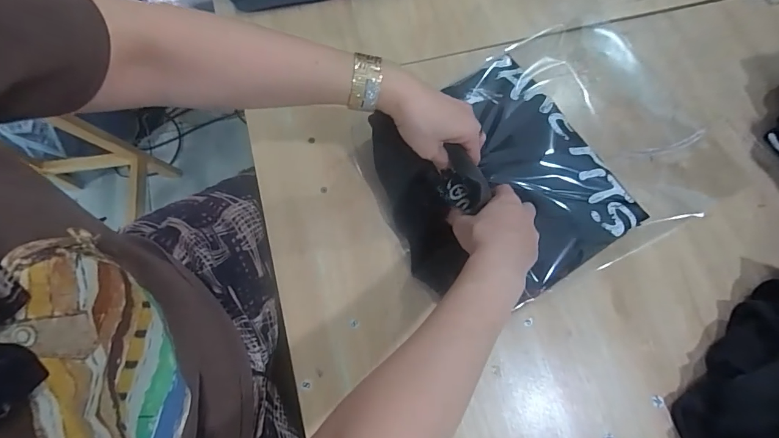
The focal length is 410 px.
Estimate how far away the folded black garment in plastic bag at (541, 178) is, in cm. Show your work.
Endpoints: (410, 271), (702, 128)
Actual size ≈ 38.2 cm
Size in the image = √((702 - 410)² + (271 - 128)²) = 325 px
Depth = focal length × actual size / size in the image = 410 × 38.2 / 325 = 48.2 cm
